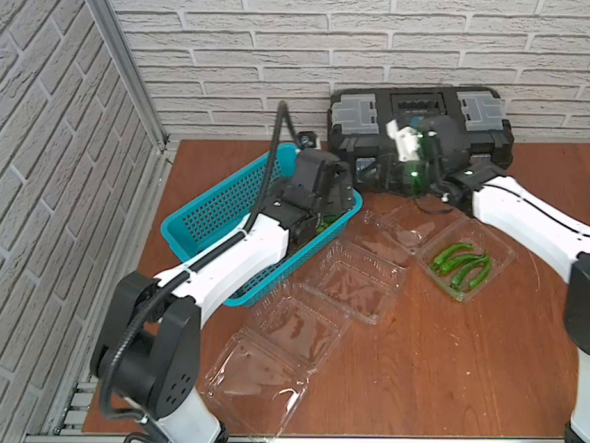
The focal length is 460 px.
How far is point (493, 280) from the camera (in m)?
0.93
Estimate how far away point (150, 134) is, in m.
1.23
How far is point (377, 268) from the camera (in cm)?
95.3
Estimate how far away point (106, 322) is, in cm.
47.3
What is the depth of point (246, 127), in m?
1.25
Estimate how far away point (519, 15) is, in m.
1.00
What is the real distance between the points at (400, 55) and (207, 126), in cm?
54.9
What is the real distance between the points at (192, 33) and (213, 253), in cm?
69.2
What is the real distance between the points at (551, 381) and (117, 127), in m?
1.05
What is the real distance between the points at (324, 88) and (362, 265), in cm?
45.9
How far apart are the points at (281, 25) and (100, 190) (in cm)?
52.9
